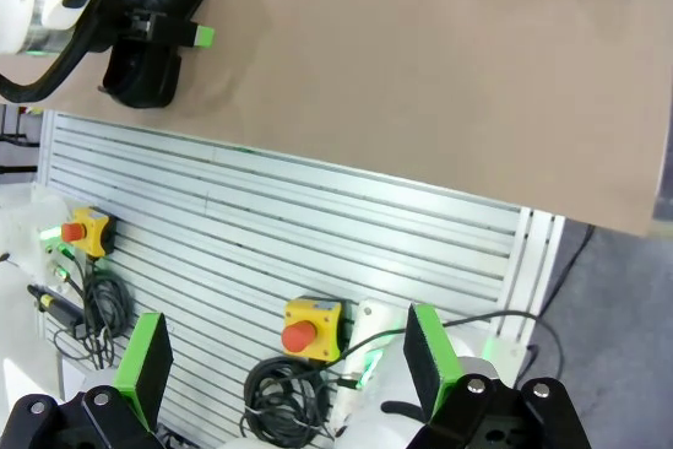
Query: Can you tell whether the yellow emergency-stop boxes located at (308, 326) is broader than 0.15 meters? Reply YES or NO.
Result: NO
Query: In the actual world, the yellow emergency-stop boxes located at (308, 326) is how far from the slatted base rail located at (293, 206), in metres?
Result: 0.180 meters
